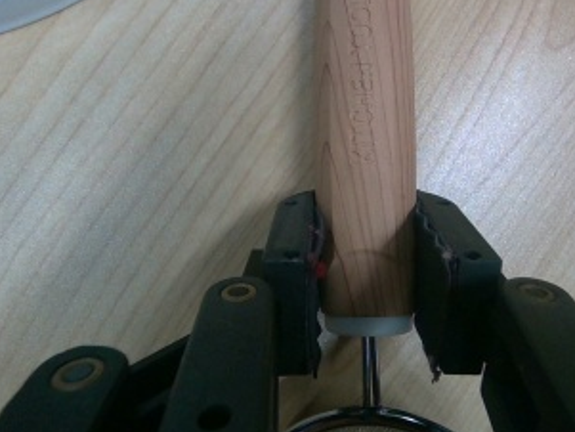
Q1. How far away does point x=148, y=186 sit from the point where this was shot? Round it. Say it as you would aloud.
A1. Four inches

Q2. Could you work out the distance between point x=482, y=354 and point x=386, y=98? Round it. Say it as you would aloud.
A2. Two inches

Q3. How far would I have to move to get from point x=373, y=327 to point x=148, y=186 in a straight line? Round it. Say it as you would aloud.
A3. Three inches

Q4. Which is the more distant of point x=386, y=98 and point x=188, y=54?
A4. Point x=188, y=54

